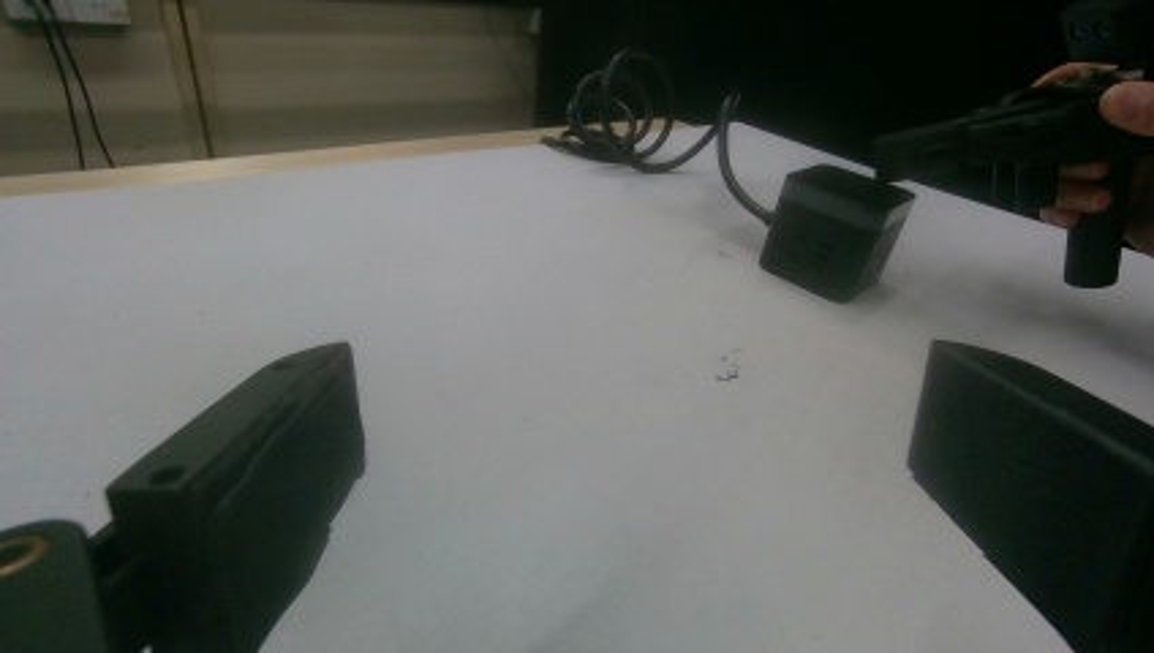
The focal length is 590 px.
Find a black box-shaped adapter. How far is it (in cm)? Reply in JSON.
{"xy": [839, 216], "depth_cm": 30.9}
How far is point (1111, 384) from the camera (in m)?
0.293
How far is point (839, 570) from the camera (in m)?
0.178
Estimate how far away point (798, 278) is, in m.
0.336
